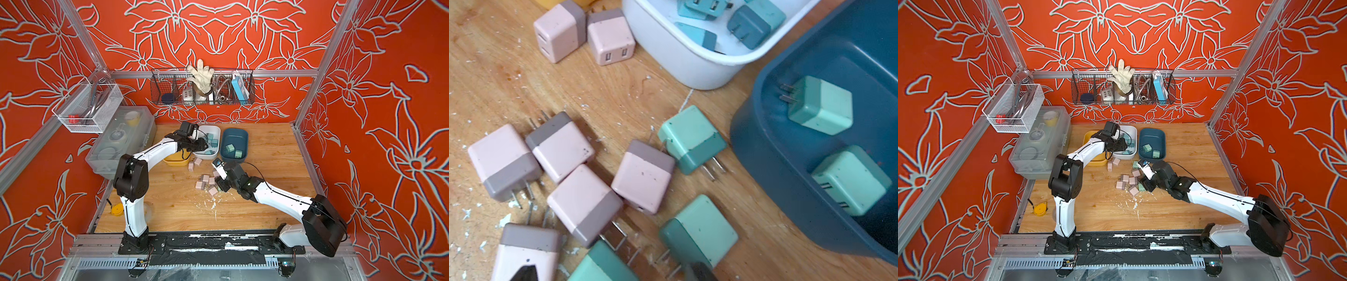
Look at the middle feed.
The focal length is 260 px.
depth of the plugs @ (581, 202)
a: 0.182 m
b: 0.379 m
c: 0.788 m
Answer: a
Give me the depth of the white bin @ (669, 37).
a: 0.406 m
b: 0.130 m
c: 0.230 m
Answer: c
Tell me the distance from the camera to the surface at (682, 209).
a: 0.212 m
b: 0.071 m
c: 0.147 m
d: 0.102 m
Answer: a
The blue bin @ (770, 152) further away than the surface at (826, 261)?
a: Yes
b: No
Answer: b
